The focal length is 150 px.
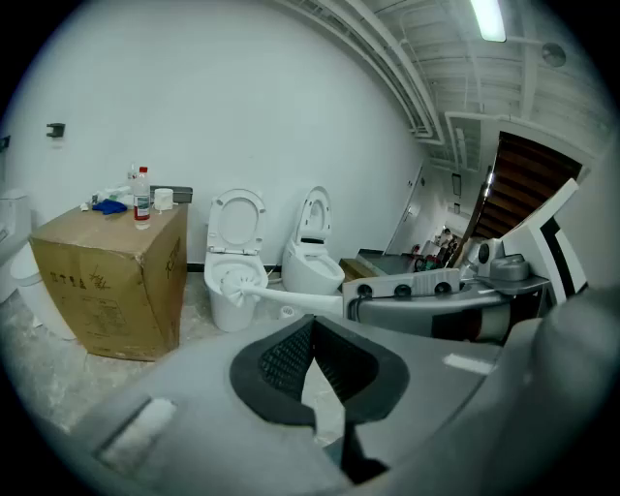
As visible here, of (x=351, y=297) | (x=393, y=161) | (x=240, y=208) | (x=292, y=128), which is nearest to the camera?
(x=351, y=297)

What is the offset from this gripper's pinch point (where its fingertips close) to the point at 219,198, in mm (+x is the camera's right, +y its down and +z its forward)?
(-533, -330, 625)

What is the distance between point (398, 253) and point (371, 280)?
3935mm

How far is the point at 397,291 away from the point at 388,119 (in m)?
2.35

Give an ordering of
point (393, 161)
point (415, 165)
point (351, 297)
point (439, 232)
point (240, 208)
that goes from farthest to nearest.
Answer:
point (439, 232) > point (415, 165) > point (393, 161) > point (240, 208) > point (351, 297)

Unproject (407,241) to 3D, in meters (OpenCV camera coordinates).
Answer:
(2.493, -0.119, 3.394)

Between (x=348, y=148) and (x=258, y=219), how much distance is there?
1214 millimetres

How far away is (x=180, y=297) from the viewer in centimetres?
74.2

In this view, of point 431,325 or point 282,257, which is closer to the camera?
point 431,325

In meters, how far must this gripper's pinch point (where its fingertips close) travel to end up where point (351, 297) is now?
0.03

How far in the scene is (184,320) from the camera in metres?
0.69

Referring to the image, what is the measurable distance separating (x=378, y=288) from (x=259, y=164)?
1216mm

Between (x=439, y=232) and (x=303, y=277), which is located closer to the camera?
(x=303, y=277)

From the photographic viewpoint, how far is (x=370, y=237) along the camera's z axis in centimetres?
232.5

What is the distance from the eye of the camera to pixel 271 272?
1530 mm

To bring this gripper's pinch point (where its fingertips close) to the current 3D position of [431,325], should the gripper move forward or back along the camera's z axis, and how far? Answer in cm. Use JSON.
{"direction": "back", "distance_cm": 4.0}

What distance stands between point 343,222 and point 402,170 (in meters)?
1.43

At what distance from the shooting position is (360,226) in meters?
2.04

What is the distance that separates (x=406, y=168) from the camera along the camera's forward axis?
6.624 feet

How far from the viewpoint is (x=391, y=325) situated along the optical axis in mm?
90

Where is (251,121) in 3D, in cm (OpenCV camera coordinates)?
(-43.4, -90.9, 82.8)

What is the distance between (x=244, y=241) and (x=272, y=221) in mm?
448

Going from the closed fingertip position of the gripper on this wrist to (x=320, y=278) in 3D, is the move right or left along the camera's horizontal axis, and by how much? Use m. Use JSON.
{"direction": "right", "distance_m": 0.061}

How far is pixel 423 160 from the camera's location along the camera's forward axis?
2214mm

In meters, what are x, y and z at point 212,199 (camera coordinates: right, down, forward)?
(-0.582, -0.280, 0.747)

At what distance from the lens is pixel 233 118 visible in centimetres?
75.9

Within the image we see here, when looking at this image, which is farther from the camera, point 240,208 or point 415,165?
point 415,165
